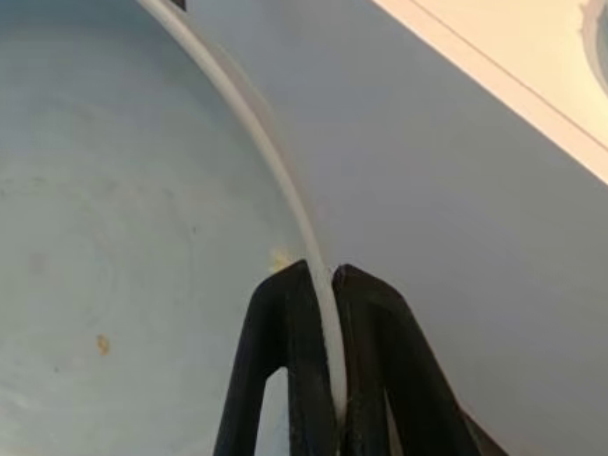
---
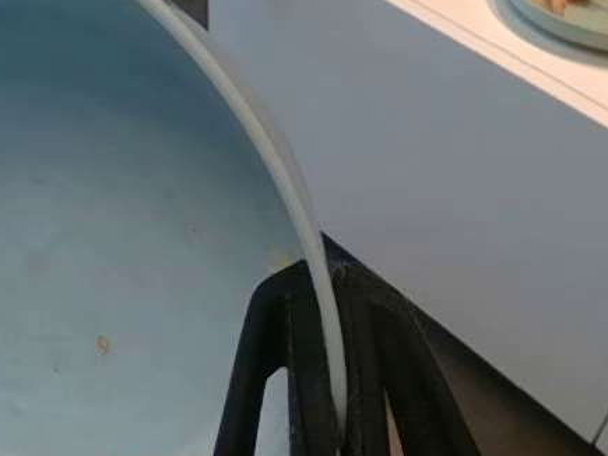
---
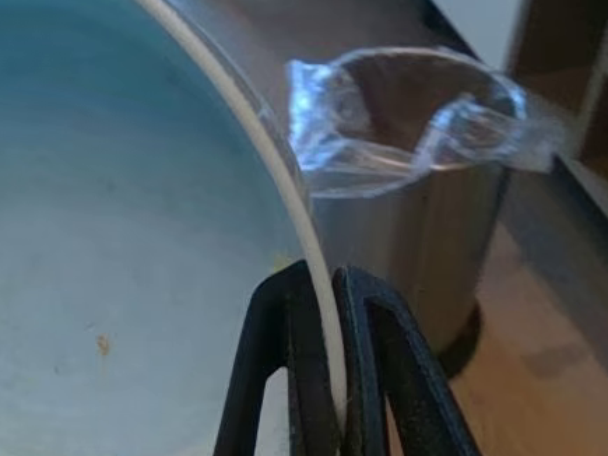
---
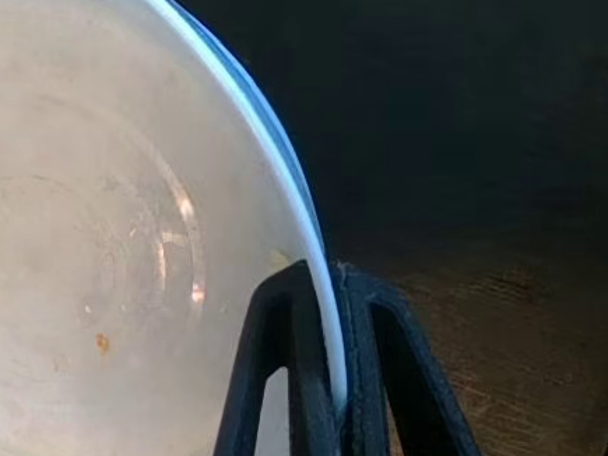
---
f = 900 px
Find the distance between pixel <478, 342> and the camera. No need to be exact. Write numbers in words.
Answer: two hundred fifteen millimetres
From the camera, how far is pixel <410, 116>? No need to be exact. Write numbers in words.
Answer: two hundred sixteen millimetres
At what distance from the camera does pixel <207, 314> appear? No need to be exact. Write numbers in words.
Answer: one hundred sixty-six millimetres
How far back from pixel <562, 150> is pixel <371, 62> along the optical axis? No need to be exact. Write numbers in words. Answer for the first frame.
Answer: ninety-three millimetres
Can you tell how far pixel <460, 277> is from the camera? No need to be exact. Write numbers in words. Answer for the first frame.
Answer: six hundred thirty-seven millimetres
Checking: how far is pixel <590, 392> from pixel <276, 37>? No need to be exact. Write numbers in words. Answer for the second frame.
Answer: four hundred sixty-six millimetres
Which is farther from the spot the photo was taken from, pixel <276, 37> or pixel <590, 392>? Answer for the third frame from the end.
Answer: pixel <276, 37>
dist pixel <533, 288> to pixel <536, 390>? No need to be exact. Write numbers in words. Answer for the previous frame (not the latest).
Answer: one hundred sixty-four millimetres
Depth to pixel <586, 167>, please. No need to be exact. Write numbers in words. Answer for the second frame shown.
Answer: seven hundred fifteen millimetres
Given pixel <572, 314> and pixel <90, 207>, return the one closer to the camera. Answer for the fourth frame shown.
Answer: pixel <90, 207>
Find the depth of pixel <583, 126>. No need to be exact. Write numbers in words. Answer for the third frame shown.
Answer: one thousand one hundred one millimetres
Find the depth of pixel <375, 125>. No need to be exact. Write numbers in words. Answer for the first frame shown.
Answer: six hundred twenty-six millimetres
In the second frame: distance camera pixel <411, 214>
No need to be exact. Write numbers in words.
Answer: nine hundred three millimetres
